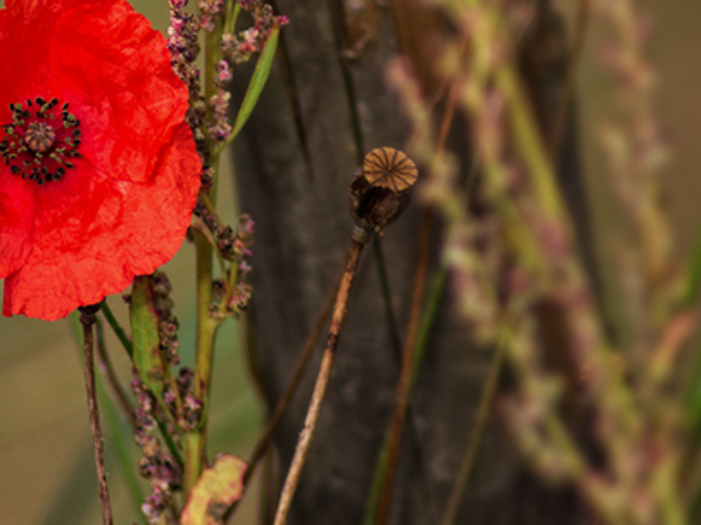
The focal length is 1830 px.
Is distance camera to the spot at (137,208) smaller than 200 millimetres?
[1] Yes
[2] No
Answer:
2
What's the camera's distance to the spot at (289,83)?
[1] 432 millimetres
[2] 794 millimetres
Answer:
1
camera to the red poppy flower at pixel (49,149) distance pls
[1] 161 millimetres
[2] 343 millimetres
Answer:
2
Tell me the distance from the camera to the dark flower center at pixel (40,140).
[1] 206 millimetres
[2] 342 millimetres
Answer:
2
